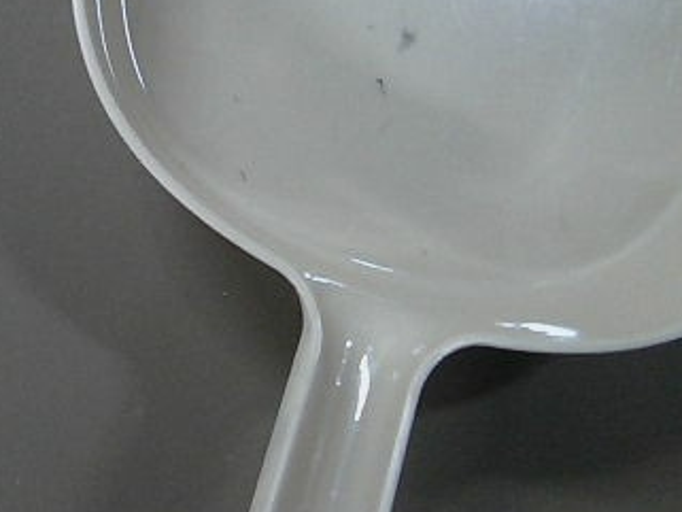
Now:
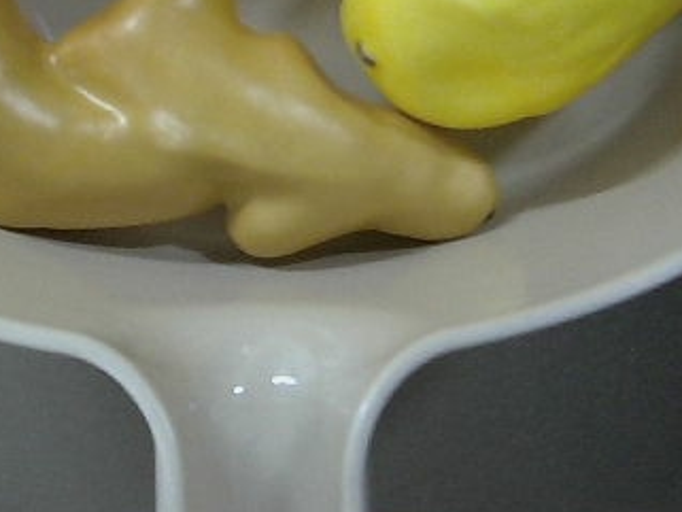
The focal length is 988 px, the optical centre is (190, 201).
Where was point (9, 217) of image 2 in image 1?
out of view
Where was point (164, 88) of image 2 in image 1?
out of view
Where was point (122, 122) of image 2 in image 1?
out of view
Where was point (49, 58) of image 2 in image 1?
out of view
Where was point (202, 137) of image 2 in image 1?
out of view
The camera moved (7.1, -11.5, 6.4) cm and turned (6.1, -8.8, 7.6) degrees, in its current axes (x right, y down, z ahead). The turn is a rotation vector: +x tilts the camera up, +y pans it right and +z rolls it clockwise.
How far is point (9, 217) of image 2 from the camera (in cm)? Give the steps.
Same point in image 1: out of view, so can't triangulate
Depth by eye ~ 18.0 cm
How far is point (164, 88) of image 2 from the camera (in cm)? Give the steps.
Same point in image 1: out of view, so can't triangulate
Depth by eye ~ 17.3 cm
